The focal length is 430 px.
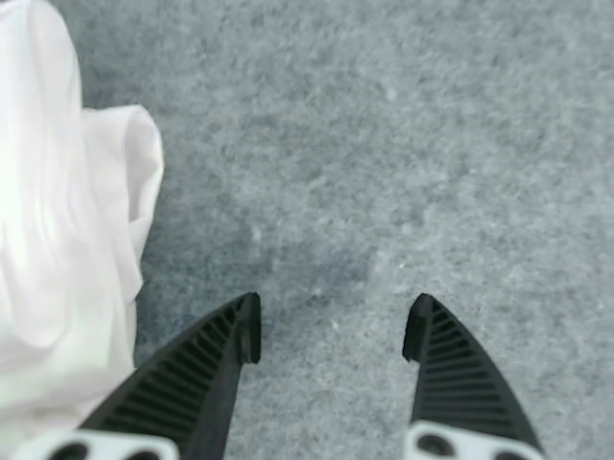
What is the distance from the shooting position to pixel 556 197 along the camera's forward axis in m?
0.15

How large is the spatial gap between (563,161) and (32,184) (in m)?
0.17

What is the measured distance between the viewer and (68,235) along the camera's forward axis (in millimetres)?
121

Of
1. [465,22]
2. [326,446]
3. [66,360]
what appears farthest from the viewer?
[465,22]

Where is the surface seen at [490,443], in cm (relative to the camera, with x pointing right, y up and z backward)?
(3.2, -3.7, -7.5)

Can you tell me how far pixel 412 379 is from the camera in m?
0.15

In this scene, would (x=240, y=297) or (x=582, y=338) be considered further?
(x=582, y=338)

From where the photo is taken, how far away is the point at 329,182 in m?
0.16

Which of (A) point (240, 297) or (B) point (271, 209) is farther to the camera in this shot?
(B) point (271, 209)

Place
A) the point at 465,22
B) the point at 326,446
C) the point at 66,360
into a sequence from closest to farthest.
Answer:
the point at 66,360 → the point at 326,446 → the point at 465,22

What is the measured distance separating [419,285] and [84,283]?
10.6cm

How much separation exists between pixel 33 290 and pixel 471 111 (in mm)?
153

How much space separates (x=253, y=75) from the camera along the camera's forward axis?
17.0 centimetres

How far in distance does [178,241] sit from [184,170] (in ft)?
0.09

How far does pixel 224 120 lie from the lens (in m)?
0.17

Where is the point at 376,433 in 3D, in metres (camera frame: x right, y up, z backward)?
(0.025, -0.069, -0.146)

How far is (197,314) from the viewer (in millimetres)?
156

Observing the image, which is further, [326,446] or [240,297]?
[326,446]

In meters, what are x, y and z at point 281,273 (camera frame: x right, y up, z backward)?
(-0.007, -0.017, -0.156)

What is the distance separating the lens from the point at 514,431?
0.08 metres

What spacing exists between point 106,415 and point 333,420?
3.44 inches

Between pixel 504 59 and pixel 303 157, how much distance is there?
0.08 metres

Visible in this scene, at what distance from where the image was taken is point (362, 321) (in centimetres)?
15.2
